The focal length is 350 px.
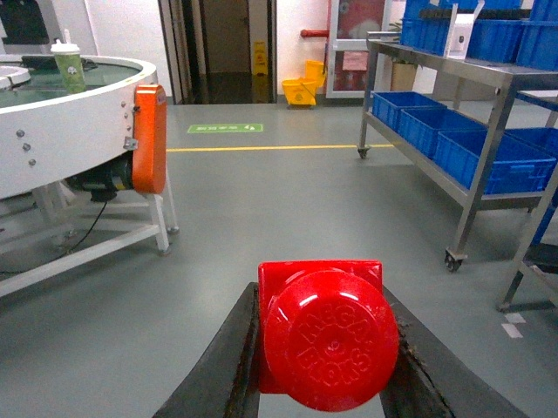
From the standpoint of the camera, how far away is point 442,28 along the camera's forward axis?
1851 mm

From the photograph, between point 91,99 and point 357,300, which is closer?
point 357,300

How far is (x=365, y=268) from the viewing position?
8.7 centimetres

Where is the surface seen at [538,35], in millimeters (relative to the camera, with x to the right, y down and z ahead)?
(1062, -763, 1456)

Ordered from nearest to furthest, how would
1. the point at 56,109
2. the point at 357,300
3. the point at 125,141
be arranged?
the point at 357,300
the point at 56,109
the point at 125,141

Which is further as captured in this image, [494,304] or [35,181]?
[494,304]

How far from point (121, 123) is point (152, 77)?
1.271 feet

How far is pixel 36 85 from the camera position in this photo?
4.961ft

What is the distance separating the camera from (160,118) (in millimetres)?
1450

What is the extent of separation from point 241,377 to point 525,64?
76.54 inches

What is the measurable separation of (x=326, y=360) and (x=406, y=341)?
0.058 ft

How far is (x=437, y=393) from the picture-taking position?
63 millimetres

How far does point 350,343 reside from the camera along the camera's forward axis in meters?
0.067

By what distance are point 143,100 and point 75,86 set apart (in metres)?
0.231

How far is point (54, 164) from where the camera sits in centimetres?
111.3

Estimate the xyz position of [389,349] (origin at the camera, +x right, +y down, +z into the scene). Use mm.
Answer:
(21, 26, 69)

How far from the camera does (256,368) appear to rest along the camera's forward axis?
0.257ft

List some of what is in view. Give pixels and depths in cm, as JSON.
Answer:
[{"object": "silver shelf", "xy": [479, 181], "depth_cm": 143.3}]
